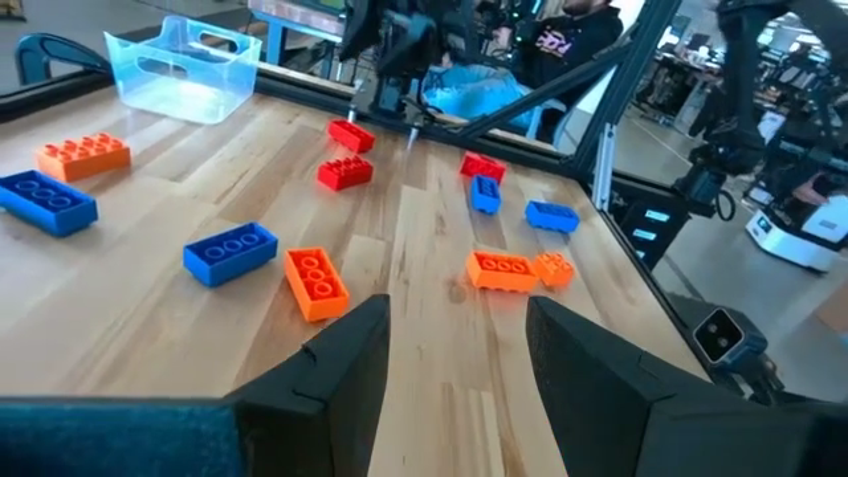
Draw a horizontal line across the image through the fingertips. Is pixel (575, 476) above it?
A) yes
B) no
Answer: B)
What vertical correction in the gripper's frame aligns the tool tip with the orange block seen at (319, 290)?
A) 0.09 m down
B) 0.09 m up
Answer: A)
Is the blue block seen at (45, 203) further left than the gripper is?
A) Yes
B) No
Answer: A)
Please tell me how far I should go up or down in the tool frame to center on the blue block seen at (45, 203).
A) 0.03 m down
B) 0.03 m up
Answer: A)
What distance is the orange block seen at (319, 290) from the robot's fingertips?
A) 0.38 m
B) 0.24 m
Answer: B)
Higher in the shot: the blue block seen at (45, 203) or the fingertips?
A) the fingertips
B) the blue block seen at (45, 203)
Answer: B)
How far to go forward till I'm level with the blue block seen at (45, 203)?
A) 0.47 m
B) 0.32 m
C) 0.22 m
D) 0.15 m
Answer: C)
